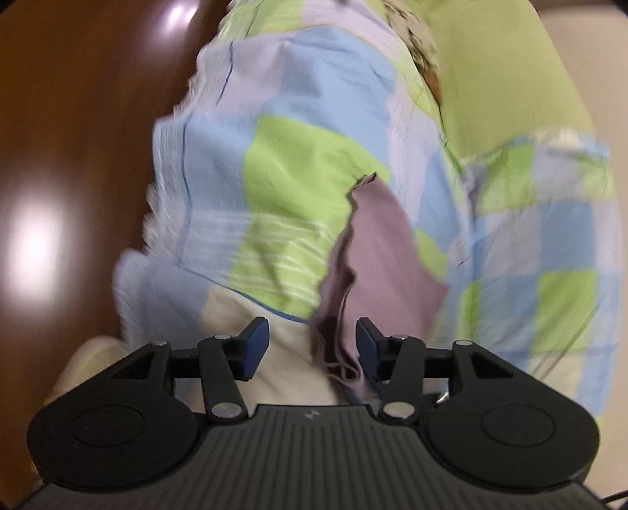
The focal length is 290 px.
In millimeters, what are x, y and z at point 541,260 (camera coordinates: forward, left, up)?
(536, -529, -10)

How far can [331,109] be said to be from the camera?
0.837ft

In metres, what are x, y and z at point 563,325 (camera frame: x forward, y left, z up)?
(0.462, -0.547, -0.153)

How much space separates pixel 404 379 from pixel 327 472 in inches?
1.50

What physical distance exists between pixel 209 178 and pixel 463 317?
575 millimetres

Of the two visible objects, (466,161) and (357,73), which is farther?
(466,161)

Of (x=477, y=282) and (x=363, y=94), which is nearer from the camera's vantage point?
(x=363, y=94)

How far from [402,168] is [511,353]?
50.6 cm

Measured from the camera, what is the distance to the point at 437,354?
0.291ft

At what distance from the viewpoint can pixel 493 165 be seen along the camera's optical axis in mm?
658

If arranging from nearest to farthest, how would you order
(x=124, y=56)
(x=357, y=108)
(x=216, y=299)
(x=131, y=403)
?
(x=131, y=403) < (x=216, y=299) < (x=357, y=108) < (x=124, y=56)

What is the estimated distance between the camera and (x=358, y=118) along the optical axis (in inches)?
10.92

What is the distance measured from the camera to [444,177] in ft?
1.486

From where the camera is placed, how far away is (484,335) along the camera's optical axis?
583 mm

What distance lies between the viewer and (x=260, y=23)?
1.025 ft

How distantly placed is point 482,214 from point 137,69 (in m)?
1.002

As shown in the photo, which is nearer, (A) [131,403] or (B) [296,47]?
(A) [131,403]

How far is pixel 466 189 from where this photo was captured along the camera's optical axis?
2.317ft

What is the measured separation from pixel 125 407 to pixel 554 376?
28.76 inches

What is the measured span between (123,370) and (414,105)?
444mm

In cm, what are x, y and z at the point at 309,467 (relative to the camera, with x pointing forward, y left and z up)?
(4.2, 0.1, -3.7)

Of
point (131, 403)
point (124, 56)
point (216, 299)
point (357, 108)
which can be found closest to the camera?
point (131, 403)

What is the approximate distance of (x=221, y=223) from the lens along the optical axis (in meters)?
0.243
